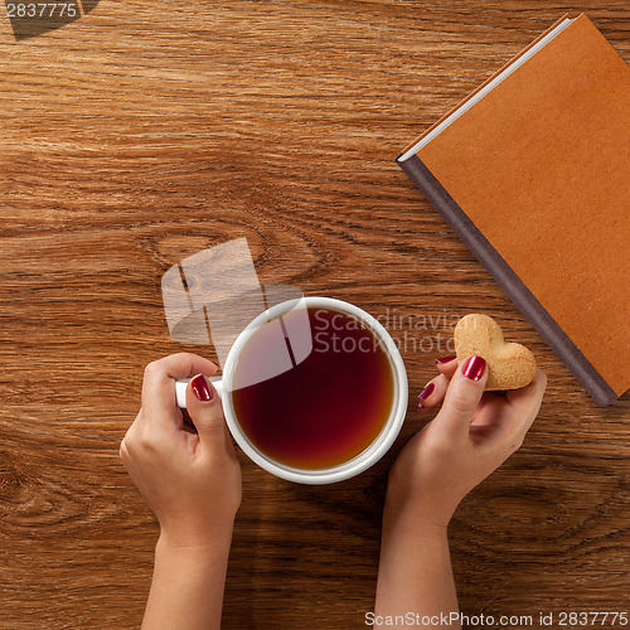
Estimate the white ceramic cup at column 358, row 459's real width, not how big it looks in the image. Measure in cm. Digits only.
10.8
Okay, and how long is the heart-shaped cookie at column 494, row 352 in cm? Digits only.
5.5
How far is the book spine at column 508, row 281 from me, looking through this camera in cm? Digits only.
58.5
Tell me the distance from the camera to the heart-shaped cookie at column 494, row 352. Measure in cm. Digits only.
55.1
